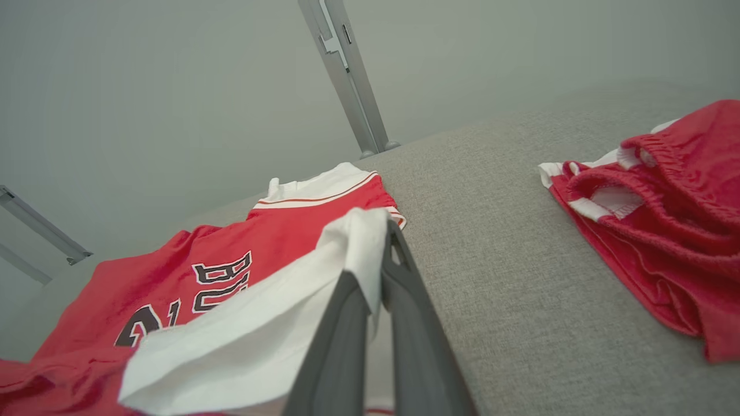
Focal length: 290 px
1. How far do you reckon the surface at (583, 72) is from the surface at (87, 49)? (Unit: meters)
Roughly 1.033 m in a straight line.
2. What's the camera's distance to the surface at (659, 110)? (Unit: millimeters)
Maybe 273 mm.
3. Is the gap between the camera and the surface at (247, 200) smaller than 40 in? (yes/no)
Yes.
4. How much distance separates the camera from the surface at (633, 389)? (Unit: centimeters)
It's about 12.6 cm away.
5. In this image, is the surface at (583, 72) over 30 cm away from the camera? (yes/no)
Yes.
